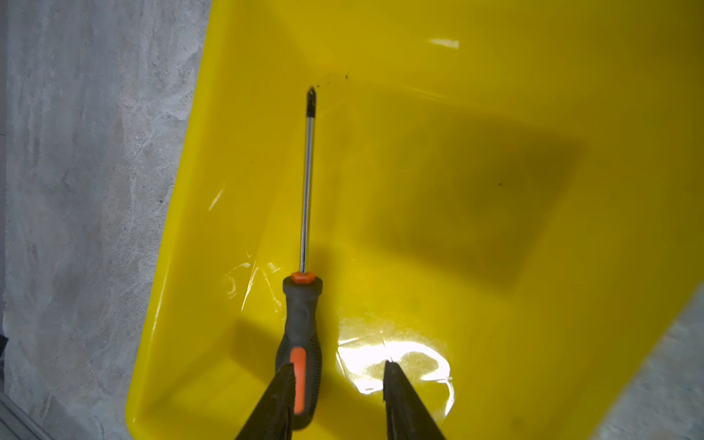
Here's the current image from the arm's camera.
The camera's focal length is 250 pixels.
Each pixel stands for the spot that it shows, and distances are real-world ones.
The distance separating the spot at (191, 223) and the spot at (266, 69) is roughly 8 centimeters.
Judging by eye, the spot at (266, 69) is 12 centimeters from the camera.
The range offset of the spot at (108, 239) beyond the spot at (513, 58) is 17 centimeters.
